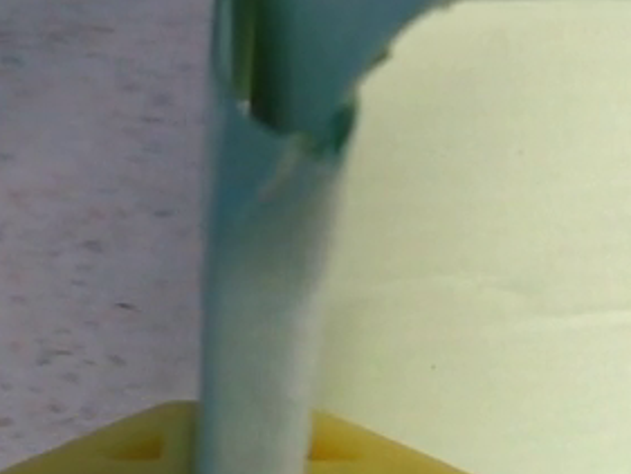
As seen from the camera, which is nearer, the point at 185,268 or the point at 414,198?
the point at 414,198

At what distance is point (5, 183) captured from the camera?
0.641ft

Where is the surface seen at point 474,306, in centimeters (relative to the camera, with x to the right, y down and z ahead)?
(1.6, 0.7, 9.3)

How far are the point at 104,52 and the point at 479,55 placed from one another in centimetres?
13.9

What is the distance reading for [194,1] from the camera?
0.647 feet

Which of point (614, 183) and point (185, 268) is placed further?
point (185, 268)

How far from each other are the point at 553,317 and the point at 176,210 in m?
0.118

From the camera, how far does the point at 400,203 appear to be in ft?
0.272

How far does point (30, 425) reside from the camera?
0.198 meters

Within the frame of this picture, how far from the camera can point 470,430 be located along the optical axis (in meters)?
0.104

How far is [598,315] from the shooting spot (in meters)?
0.098

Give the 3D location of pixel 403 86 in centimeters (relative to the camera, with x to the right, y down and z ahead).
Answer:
(0.7, -1.3, 7.6)

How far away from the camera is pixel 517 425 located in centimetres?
10.5

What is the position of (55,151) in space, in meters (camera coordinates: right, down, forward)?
(-0.060, -0.019, 0.196)

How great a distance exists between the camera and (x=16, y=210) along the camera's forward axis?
0.196 metres

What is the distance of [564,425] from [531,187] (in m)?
0.035

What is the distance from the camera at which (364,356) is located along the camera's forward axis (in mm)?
94

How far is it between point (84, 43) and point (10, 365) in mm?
75

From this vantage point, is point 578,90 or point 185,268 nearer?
point 578,90

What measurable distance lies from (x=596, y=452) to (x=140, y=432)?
58mm

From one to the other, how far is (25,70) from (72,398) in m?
0.076
